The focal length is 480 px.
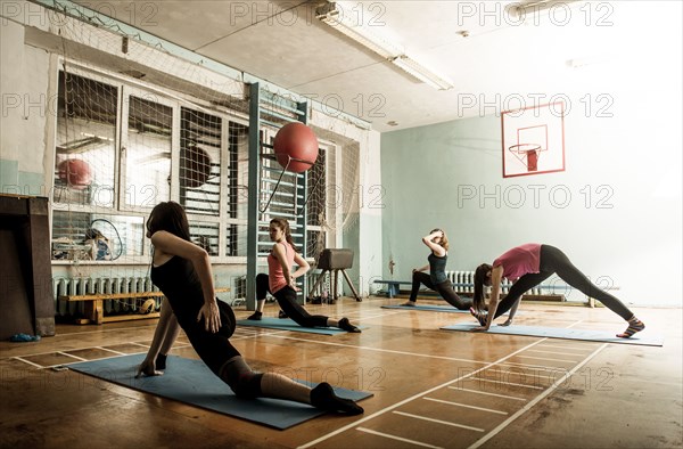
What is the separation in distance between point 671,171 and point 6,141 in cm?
801

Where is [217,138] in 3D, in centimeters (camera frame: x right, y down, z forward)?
(-173, -120, 668)

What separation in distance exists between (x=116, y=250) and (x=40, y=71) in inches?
78.8

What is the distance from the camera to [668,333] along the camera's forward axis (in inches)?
165

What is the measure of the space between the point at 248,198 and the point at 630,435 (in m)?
5.23

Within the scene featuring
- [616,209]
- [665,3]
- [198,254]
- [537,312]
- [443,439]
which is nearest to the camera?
[443,439]

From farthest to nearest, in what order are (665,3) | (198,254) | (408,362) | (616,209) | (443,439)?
(616,209) → (665,3) → (408,362) → (198,254) → (443,439)

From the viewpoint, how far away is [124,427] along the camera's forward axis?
5.73 feet

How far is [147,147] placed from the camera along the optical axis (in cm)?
582

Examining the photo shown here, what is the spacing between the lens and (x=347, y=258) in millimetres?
7375

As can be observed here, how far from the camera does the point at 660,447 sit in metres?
1.57

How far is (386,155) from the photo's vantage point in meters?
9.41

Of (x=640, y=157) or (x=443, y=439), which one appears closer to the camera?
(x=443, y=439)

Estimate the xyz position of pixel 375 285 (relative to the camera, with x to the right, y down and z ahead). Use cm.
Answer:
(63, 115, 899)

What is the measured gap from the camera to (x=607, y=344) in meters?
3.56

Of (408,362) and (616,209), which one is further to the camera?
(616,209)

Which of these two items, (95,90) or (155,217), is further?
(95,90)

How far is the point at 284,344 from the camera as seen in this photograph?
11.6ft

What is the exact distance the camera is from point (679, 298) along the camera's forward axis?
6.58 meters

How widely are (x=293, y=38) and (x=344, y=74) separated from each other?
1266 mm

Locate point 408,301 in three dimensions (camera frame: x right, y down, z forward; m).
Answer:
(1.03, 1.19, 7.36)

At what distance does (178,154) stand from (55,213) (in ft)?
5.36

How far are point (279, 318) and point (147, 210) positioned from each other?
2.16m
